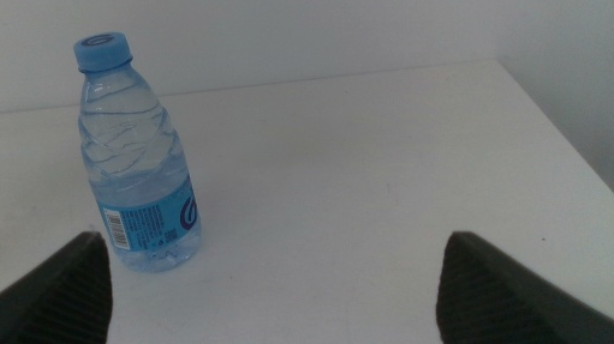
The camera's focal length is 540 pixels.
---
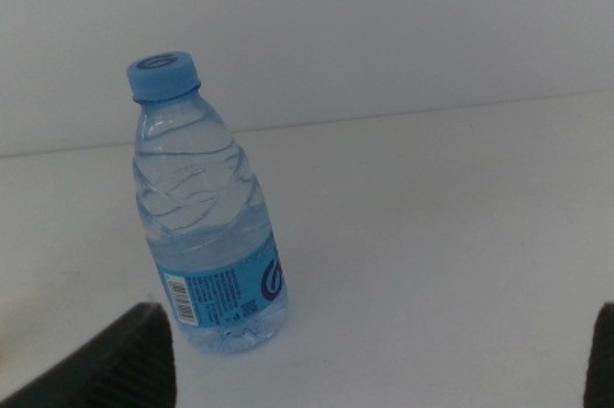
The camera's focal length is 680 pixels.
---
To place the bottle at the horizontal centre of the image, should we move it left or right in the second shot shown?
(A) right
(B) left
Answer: (A)
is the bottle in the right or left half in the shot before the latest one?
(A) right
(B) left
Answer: (B)
